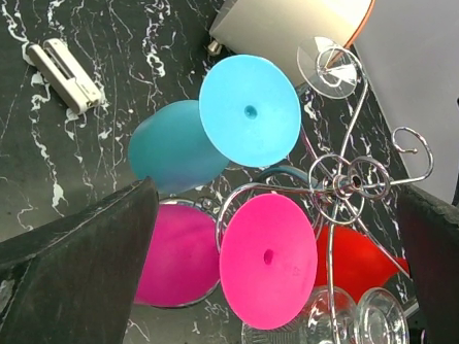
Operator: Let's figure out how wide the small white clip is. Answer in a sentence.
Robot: The estimated width of the small white clip is 0.044 meters.
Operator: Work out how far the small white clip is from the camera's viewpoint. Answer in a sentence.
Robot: The depth of the small white clip is 0.519 meters.
